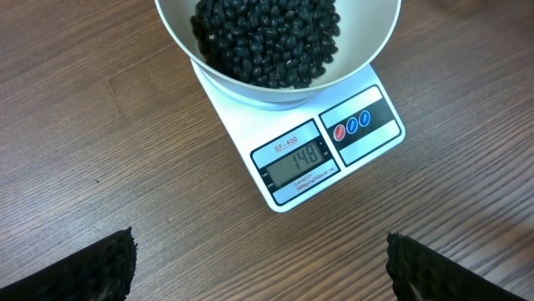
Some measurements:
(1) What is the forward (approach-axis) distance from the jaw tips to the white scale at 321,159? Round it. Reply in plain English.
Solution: I'd say 15 cm.
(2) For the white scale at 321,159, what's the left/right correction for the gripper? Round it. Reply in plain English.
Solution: Should be 5 cm to the right.
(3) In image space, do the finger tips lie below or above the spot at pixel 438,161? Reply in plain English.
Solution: In the image, the finger tips are below the spot at pixel 438,161.
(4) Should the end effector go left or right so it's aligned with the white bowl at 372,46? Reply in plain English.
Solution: Right for the white bowl at 372,46.
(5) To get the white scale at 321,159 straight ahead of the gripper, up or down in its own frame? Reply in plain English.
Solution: It's down.
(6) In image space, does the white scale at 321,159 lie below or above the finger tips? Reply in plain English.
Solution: In the picture, the white scale at 321,159 is above the finger tips.
